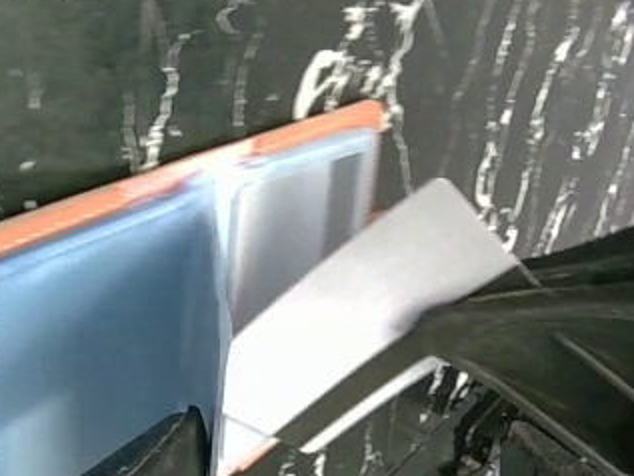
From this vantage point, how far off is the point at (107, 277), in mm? 157 millimetres or so.
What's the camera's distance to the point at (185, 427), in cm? Looks like 13.1 centimetres.
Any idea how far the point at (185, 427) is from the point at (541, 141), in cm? Around 30.0 centimetres, point to point.
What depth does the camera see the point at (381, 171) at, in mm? Somewhere near 257 millimetres.
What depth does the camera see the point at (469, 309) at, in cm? Depth: 19.8 centimetres.
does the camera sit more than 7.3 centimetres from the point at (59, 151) yes
